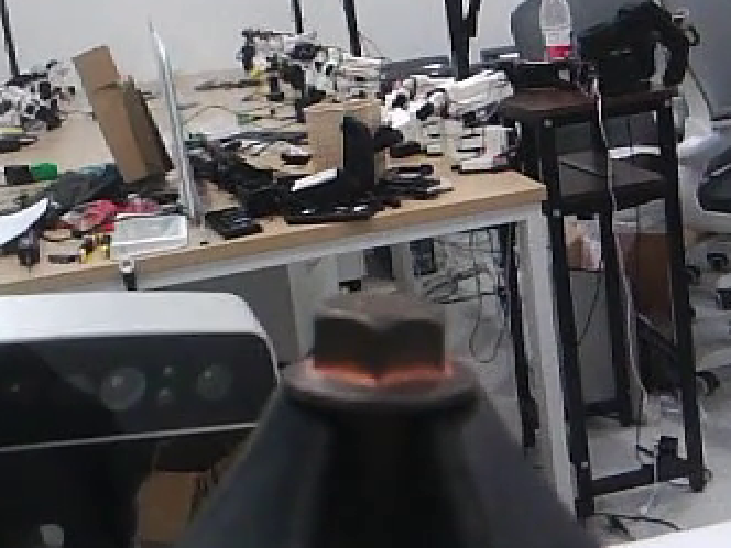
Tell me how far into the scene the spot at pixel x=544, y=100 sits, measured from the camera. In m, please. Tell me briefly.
2.07 m from the camera.
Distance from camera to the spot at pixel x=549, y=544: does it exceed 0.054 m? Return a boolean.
True
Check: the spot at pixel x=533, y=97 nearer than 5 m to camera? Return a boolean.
True
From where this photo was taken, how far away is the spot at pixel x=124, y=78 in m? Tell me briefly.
Looks like 2.19 m.
